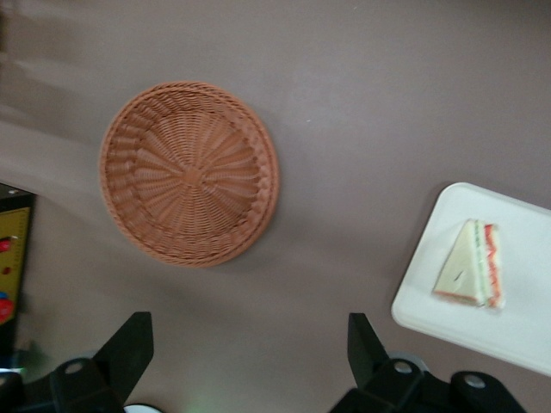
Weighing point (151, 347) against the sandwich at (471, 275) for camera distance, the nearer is point (151, 347).
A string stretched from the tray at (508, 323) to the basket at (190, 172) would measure 606 millimetres.
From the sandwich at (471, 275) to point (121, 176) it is 613 millimetres.
